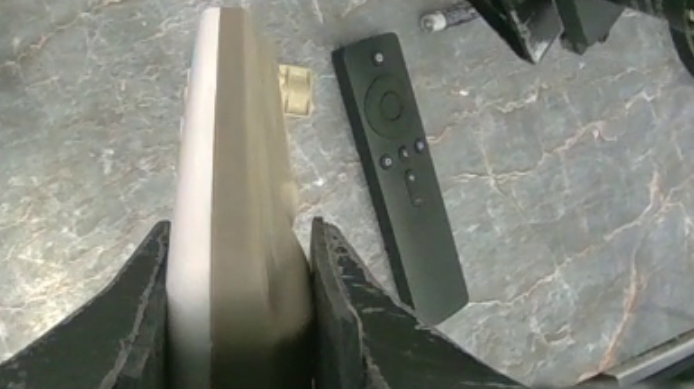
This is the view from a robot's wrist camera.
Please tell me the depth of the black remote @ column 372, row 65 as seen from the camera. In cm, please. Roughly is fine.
38 centimeters
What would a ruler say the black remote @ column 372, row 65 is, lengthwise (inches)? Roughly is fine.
6 inches
